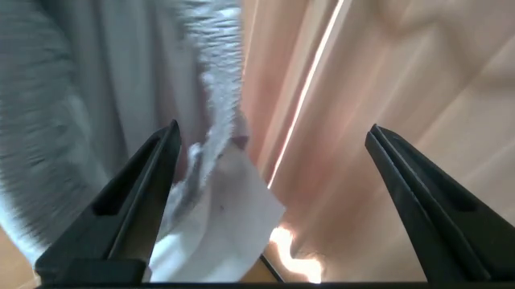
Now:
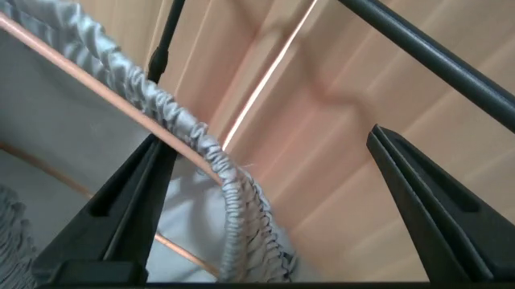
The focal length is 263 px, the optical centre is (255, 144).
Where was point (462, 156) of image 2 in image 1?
out of view
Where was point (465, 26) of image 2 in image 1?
out of view
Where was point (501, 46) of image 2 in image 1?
out of view
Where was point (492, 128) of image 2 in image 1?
out of view
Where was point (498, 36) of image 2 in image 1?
out of view
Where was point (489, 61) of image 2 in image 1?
out of view
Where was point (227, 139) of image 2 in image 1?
[300, 103]
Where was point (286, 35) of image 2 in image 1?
out of view
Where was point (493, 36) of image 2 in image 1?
out of view
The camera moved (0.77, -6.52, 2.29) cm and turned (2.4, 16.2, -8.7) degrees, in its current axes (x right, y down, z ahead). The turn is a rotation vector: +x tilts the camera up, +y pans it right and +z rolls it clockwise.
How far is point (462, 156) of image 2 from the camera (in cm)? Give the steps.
In image 1: out of view, so can't triangulate
Depth by eye ≈ 43.1 cm
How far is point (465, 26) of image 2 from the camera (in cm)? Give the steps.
In image 1: out of view, so can't triangulate
Depth by eye ≈ 37.2 cm
